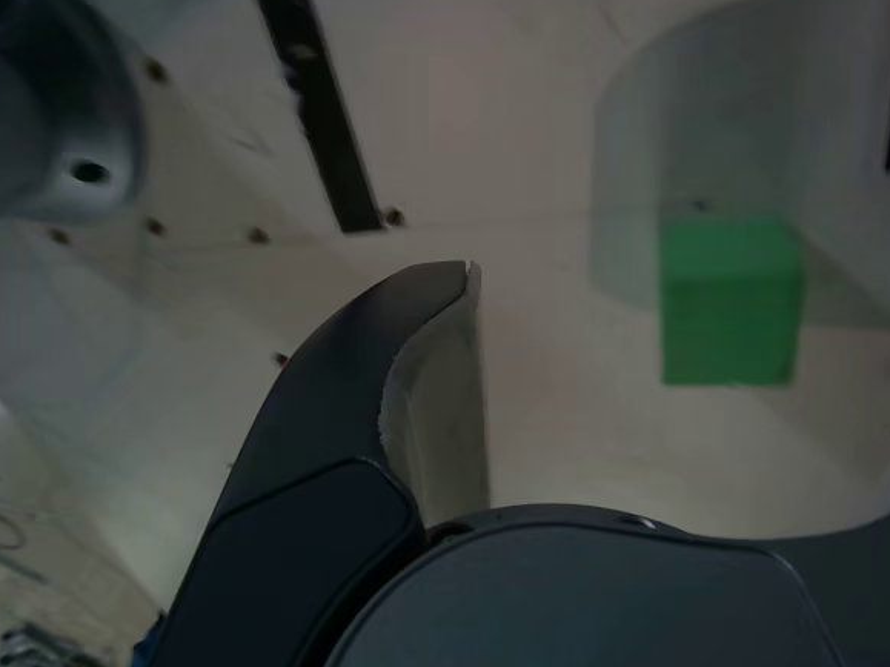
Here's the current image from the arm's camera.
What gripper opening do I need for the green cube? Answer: around 0.048 meters
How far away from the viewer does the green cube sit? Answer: around 0.213 meters
